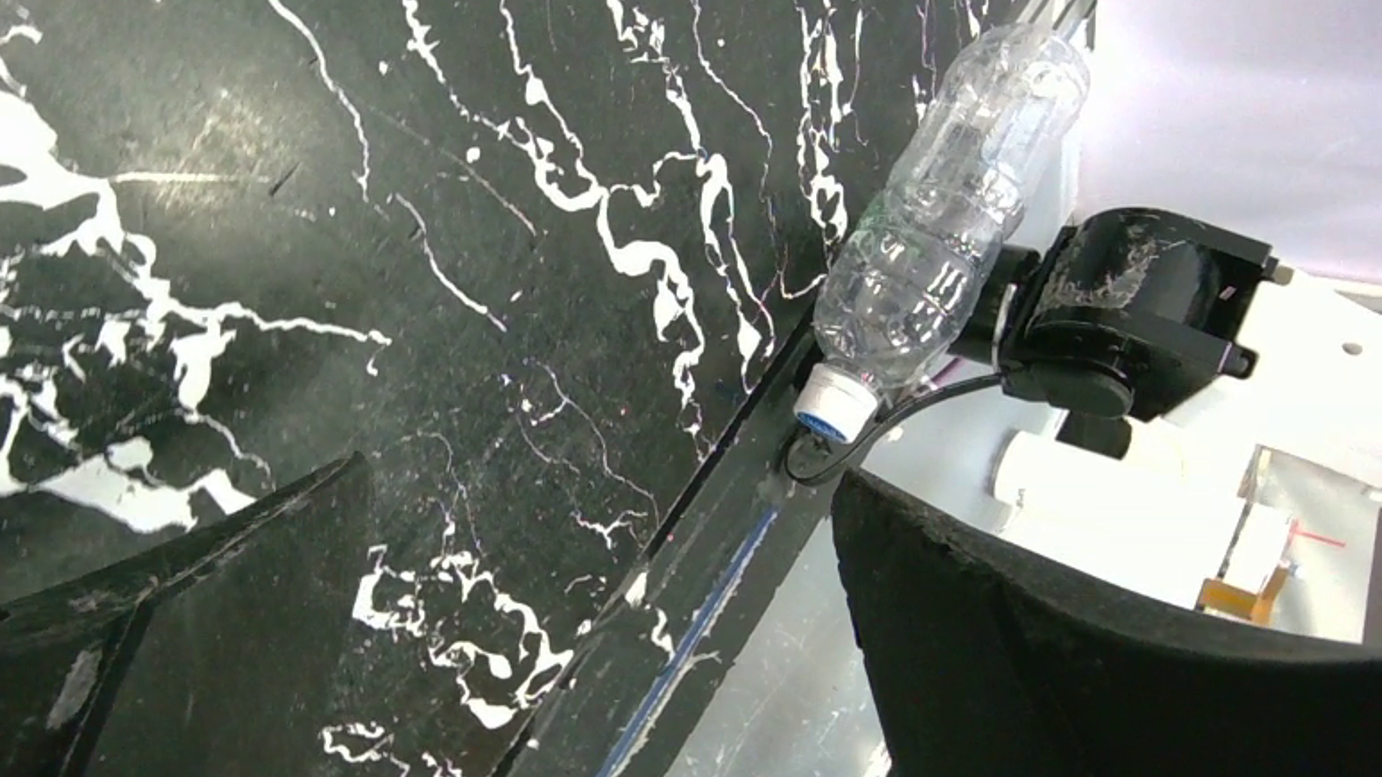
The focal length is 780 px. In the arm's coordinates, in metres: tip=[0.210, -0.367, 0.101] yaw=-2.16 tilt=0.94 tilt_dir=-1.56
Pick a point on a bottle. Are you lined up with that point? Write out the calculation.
Bottle: pixel (915, 258)
Spot straight below the gripper: (368, 374)
Offset right in the image ≈ 0.237 m
Offset up in the image ≈ -0.006 m, after correcting for the viewing angle (in raw pixels, the point is above the landing spot)
Image right, in the arm's axes = (cos(yaw), sin(yaw)) = (cos(-2.16), sin(-2.16)) = (-0.556, -0.831)
Image up, in the arm's axes = (-sin(yaw), cos(yaw)) = (0.831, -0.556)
Move = offset right * image right + offset up * image up = 0.237 * (-0.556, -0.831) + (-0.006) * (0.831, -0.556) = (-0.137, -0.194) m
Target = tip + move = (0.210, -0.367) + (-0.137, -0.194) = (0.073, -0.561) m
Length of the move = sqrt((-0.137)^2 + (-0.194)^2) = 0.237 m
Lined up (within 0.02 m)? 0.237 >= 0.02, so no
